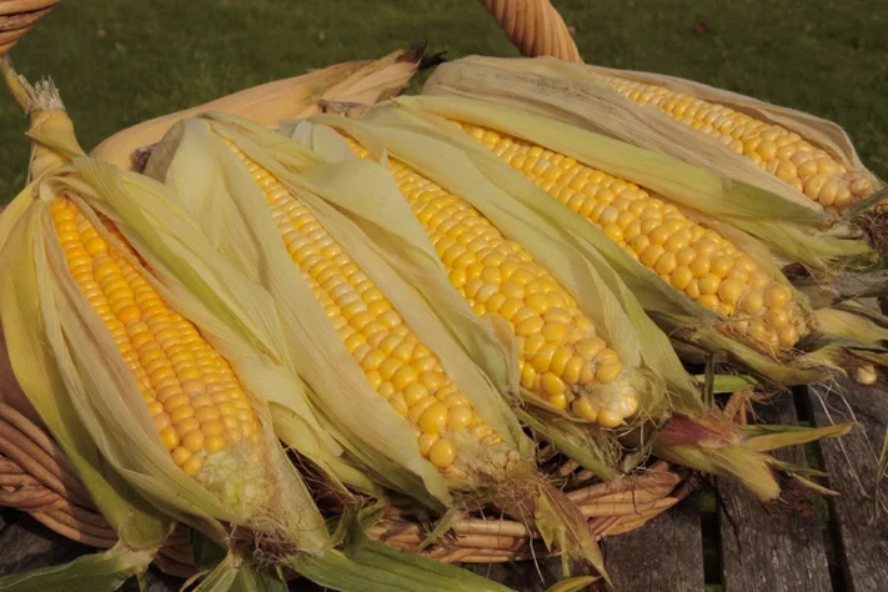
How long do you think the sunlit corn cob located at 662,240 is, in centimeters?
17.5 cm.

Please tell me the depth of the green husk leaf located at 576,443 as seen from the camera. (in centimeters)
53.7 cm.

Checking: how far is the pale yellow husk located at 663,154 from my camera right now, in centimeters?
64.6 cm.

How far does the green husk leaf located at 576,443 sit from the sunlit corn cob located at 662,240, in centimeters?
10.9 cm.

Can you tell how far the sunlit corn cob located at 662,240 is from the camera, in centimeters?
59.3 cm.

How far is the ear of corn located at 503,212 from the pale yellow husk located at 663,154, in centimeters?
9.4 cm.

